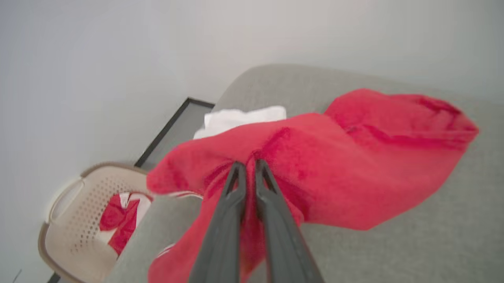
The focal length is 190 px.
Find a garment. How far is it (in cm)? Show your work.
Position in the image: (223, 120)
Endpoints: (204, 125), (284, 107)
Apparent size = √((284 − 204)² + (125 − 107)²) = 82 px
Actual size ≈ 11.8 cm
Distance from the camera = focal length × actual size / apparent size = 190 × 11.8 / 82 = 27.3 cm
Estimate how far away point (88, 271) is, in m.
0.417
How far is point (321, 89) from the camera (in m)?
0.304
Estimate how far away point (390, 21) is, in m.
0.353
